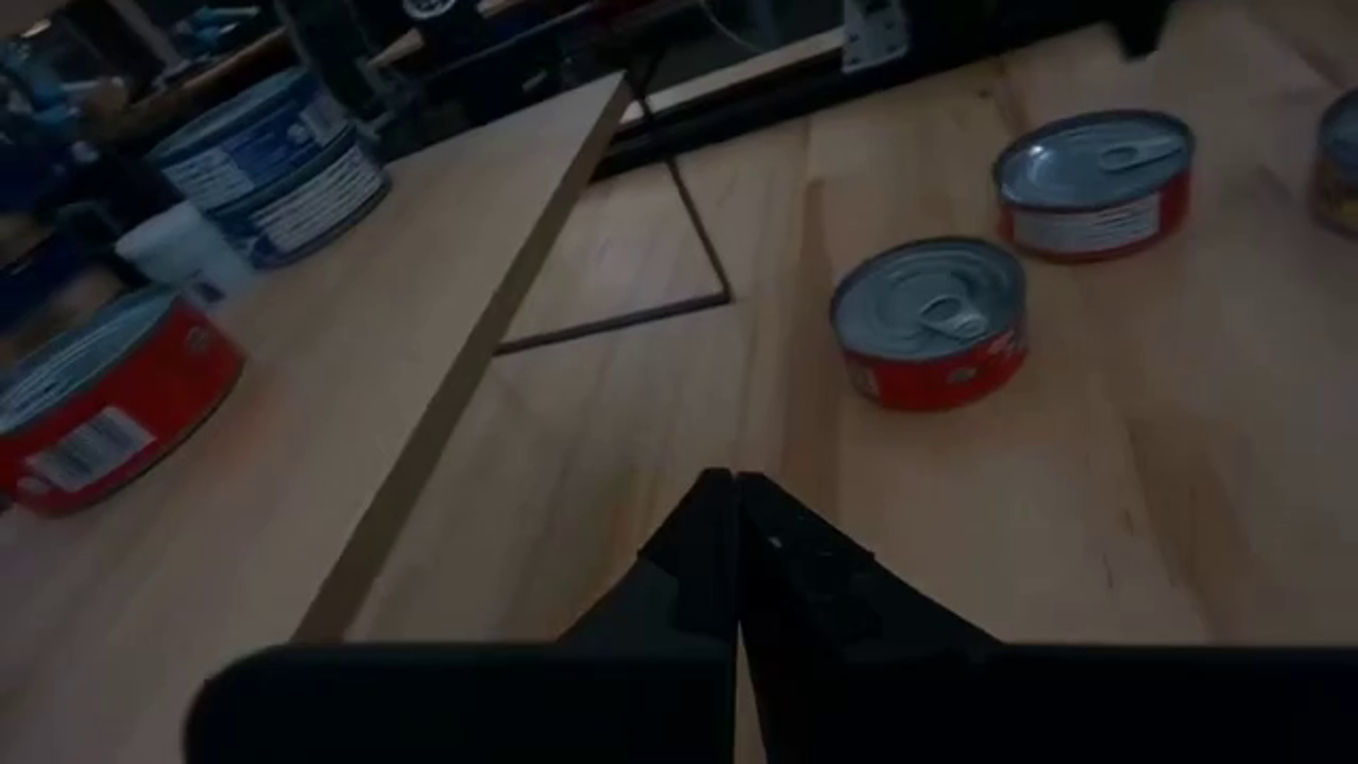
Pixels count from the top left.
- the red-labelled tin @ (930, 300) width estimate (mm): 79
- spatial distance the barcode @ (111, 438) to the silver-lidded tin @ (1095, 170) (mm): 410
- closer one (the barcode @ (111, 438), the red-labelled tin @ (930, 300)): barcode
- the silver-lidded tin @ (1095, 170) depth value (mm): 324
